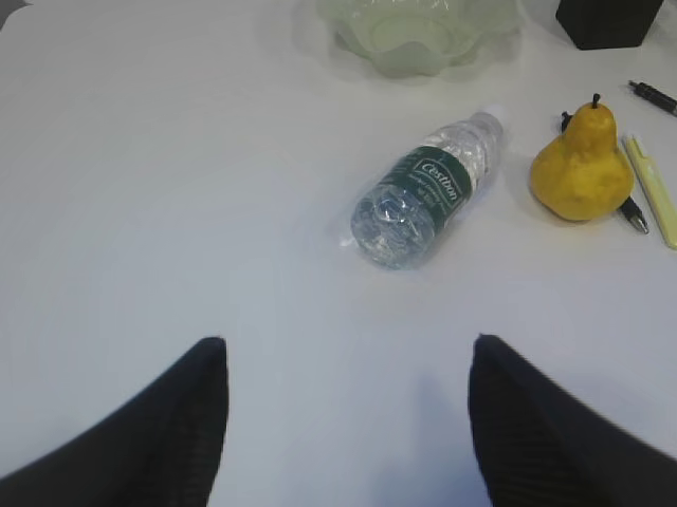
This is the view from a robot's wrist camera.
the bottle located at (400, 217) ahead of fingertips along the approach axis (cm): 24.3
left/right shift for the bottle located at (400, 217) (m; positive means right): 0.039
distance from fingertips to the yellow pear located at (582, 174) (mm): 331
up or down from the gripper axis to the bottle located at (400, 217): down
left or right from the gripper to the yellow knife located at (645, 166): right
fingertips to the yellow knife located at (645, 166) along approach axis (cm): 34.6
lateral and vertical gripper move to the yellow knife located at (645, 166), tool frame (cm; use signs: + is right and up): [26.0, -3.4]
